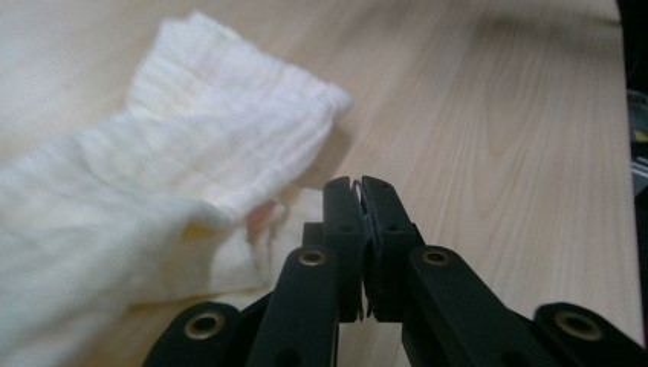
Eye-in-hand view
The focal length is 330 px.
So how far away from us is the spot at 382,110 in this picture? 187 mm
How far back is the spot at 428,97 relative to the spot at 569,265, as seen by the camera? 52 mm
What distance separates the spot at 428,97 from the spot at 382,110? 33 mm
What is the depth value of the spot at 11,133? 152 mm
